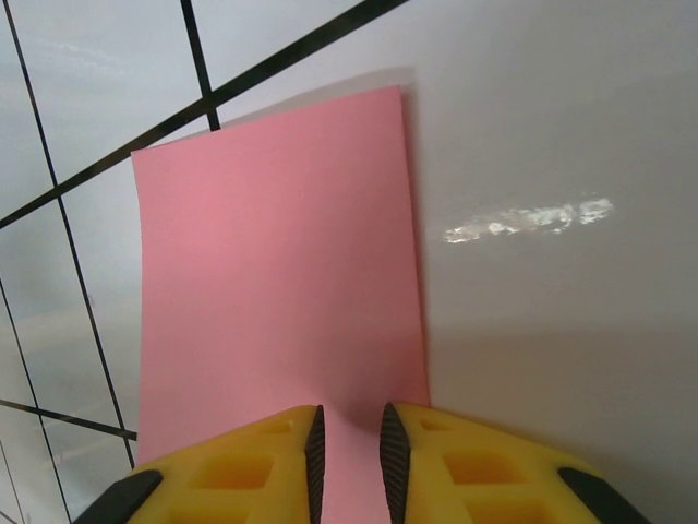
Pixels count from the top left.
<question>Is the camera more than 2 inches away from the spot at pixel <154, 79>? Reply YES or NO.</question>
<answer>YES</answer>
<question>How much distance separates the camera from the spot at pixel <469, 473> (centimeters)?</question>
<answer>7 centimeters</answer>
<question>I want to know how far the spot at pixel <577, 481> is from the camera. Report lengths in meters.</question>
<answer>0.06 meters</answer>
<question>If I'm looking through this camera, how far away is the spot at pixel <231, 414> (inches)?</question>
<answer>5 inches</answer>
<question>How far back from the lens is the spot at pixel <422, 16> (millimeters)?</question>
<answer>71 millimeters</answer>
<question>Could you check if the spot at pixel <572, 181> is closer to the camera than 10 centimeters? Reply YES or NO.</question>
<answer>YES</answer>
